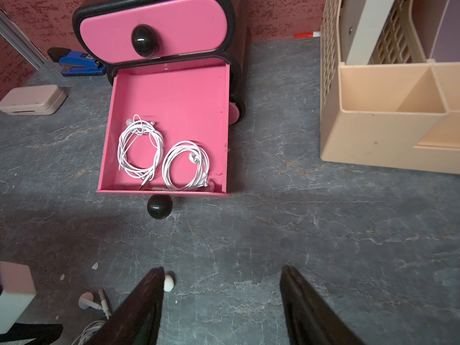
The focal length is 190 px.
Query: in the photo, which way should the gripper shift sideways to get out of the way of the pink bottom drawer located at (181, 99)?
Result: right
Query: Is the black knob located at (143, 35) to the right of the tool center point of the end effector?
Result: no
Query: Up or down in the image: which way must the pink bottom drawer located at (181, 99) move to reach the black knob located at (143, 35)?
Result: up
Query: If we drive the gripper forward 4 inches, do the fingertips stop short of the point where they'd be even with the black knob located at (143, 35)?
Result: yes
